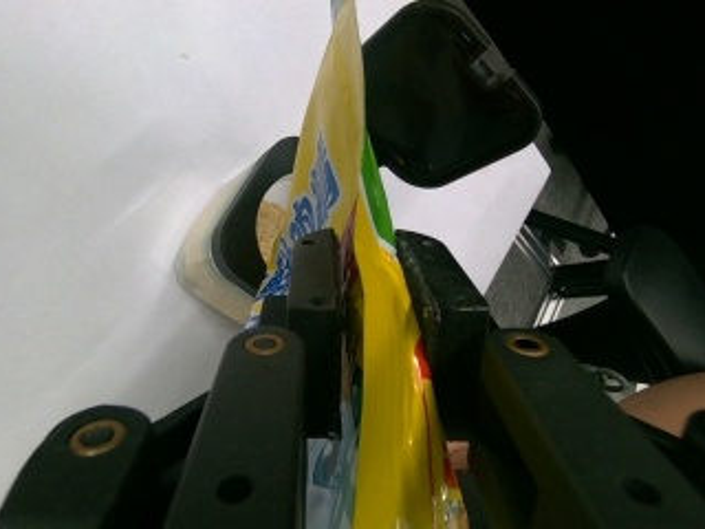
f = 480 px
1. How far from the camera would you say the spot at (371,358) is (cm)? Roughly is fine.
I'd say 8 cm.
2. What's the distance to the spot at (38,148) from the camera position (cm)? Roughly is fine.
It's about 22 cm away.
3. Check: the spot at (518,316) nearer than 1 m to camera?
nope
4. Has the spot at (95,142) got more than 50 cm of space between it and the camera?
nope
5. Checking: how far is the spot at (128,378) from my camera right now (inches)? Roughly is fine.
Depth: 9 in.
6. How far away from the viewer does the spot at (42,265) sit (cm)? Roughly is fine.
Roughly 22 cm.
